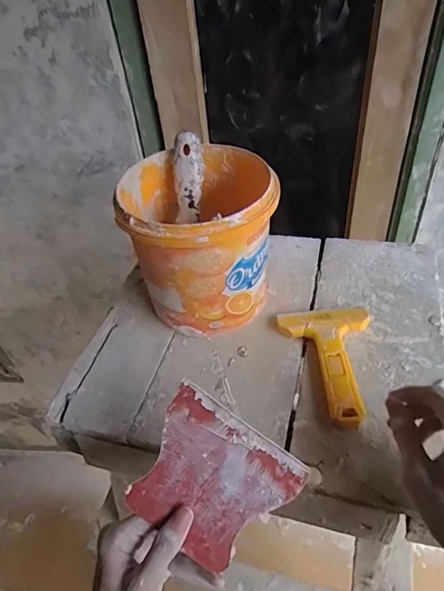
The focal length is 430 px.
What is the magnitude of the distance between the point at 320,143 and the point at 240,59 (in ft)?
0.601

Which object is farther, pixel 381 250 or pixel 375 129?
pixel 375 129

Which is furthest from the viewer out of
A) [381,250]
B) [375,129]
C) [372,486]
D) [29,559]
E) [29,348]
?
[29,559]

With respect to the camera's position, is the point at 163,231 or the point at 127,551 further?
the point at 163,231

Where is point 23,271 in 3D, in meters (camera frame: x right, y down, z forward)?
(-0.453, -0.056, 0.969)

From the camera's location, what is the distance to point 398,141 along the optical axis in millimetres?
673

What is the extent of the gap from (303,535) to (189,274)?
4.064 ft

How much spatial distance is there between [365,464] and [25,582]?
1.448 meters

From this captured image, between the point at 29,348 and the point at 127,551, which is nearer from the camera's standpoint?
the point at 127,551

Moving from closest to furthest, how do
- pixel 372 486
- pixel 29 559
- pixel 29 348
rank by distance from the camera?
pixel 372 486 < pixel 29 348 < pixel 29 559

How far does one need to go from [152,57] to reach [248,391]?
49.9 cm

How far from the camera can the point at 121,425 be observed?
42.2 centimetres

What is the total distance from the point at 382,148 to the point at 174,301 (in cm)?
45.1

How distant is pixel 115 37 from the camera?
2.025 feet

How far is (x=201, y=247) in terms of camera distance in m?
0.388

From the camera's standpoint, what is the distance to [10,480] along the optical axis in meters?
1.472

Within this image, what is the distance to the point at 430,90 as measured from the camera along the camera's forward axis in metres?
0.617

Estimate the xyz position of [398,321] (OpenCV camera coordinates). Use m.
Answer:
(0.200, 0.029, 0.481)

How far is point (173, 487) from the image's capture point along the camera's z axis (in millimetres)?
333

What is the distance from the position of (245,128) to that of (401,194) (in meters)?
0.293

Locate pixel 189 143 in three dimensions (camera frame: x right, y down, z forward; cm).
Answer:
(-3.6, -16.8, 46.8)

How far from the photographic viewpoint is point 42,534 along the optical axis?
1404 mm

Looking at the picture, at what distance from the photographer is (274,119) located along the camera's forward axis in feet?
2.215
